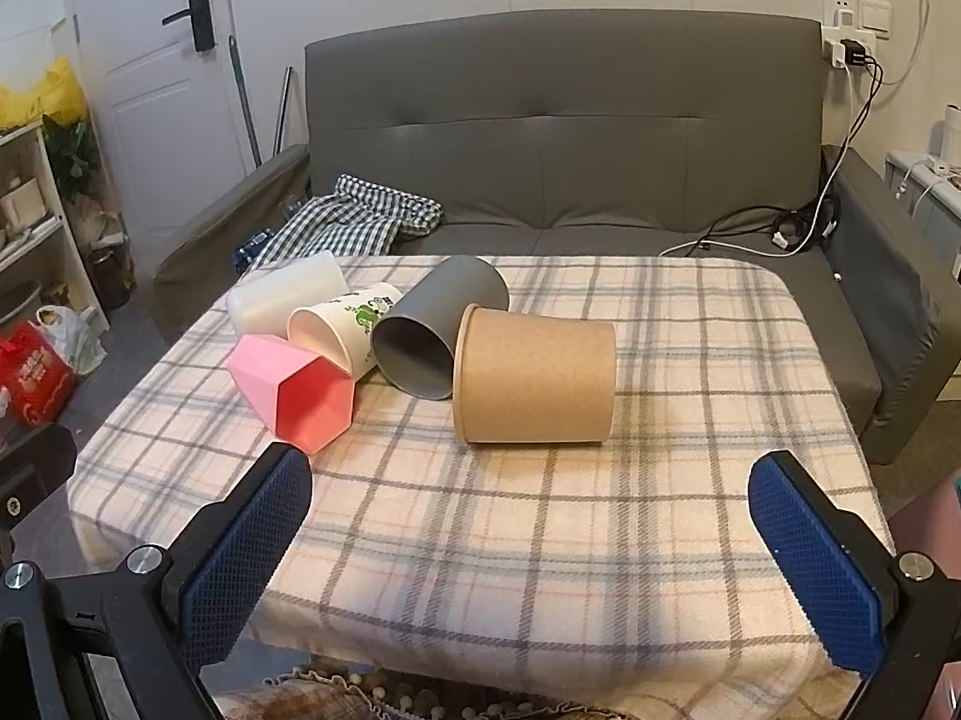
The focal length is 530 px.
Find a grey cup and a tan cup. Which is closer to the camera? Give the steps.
Grey cup: pixel (468, 284), depth ≈ 37.8 cm
Tan cup: pixel (534, 380), depth ≈ 28.0 cm
Depths: 28.0 < 37.8
Answer: tan cup
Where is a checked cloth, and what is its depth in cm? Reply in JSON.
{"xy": [610, 573], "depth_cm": 23.8}
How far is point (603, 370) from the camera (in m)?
0.28
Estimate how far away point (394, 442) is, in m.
0.33
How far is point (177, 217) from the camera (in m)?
1.54
